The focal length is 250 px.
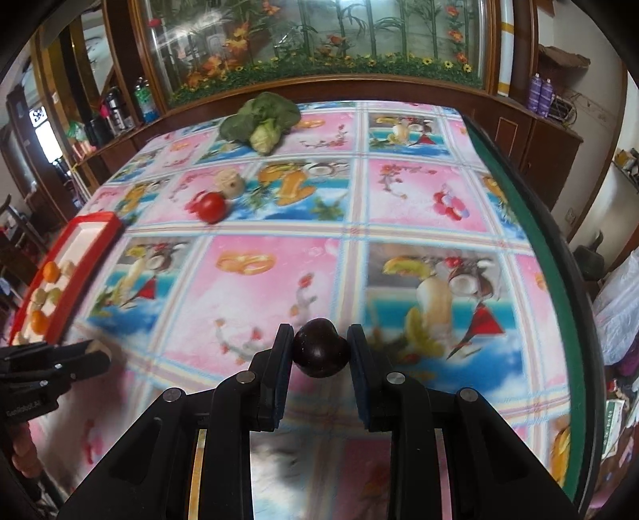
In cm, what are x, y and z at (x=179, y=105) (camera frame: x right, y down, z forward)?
(-78.6, -92.4, 101.4)

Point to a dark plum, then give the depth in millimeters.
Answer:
(320, 352), 104 millimeters

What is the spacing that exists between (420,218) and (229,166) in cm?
26.7

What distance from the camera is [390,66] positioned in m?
0.81

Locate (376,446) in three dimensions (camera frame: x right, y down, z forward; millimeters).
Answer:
(33, 99, 107)

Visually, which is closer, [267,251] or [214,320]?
[214,320]

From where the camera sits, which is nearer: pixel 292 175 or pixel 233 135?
pixel 292 175

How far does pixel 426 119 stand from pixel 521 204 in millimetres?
217

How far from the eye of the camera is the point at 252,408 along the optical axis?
0.07 m

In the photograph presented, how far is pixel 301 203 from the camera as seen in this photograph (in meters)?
0.24

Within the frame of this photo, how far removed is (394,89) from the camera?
848 mm

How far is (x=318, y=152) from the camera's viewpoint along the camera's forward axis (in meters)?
0.31

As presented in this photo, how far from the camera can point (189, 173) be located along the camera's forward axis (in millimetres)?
331

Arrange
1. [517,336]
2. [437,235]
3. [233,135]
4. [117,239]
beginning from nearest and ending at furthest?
[517,336], [437,235], [117,239], [233,135]

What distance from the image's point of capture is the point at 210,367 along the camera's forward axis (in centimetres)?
14.6

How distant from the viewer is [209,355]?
15.2cm

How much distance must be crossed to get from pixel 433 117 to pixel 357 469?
1.540ft
